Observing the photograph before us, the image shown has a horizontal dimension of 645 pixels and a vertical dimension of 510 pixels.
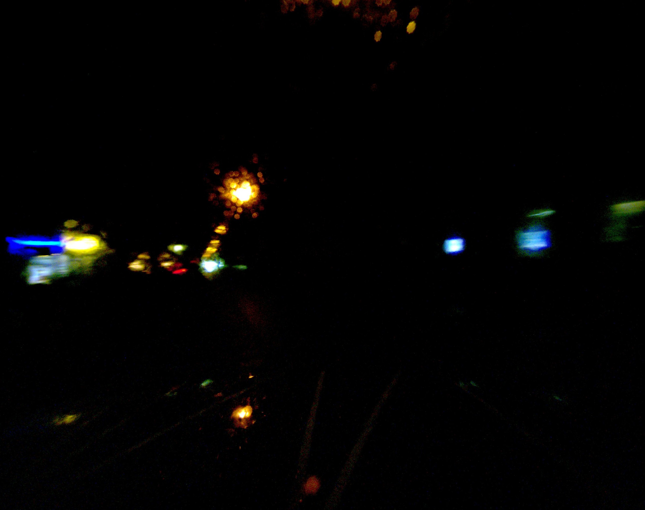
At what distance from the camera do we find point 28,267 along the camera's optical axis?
6.00 metres

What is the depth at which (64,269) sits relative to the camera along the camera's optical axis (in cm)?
1092

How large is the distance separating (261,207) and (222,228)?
9.30 m

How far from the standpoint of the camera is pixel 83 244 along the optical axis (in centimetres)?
978

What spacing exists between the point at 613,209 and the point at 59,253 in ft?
67.8

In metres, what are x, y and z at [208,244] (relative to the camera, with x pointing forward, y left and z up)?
(73.11, 37.13, 4.10)

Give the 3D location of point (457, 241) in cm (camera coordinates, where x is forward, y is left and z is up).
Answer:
(1208, -716, 86)

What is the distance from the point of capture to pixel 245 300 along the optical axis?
9.55 meters

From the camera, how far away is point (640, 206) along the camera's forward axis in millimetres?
7154

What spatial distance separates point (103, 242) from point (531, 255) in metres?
17.6

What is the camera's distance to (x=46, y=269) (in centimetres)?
937

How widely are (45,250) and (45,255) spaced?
227mm

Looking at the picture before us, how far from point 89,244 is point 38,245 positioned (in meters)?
1.54

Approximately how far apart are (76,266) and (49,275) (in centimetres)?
80

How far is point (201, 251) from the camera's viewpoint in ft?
216

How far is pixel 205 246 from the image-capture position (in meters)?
67.1

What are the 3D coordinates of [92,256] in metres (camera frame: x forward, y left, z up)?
(9.91, 10.10, 0.07)

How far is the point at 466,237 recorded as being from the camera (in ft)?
36.6
